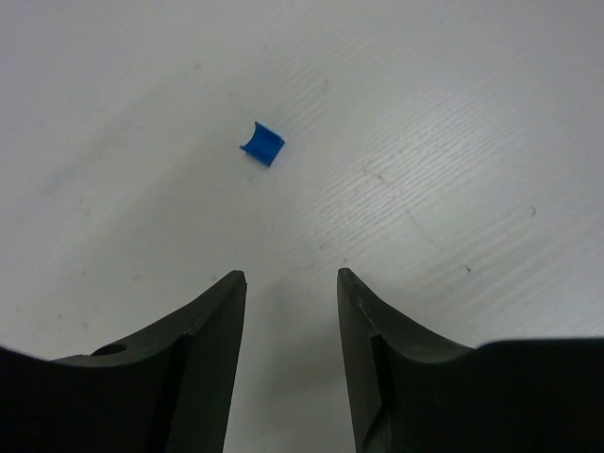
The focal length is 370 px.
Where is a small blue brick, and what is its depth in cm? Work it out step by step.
Pixel: (265, 145)
Edge pixels: (254, 158), (270, 131)
Size in the image = sqrt((270 - 254)^2 + (158 - 131)^2) = 31 px
Real size: about 1.6 cm
Depth = focal length * real size / size in the image = 370 * 1.6 / 31 = 19.1 cm
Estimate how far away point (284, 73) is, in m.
0.194
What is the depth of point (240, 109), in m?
0.199
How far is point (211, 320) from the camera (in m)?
0.093
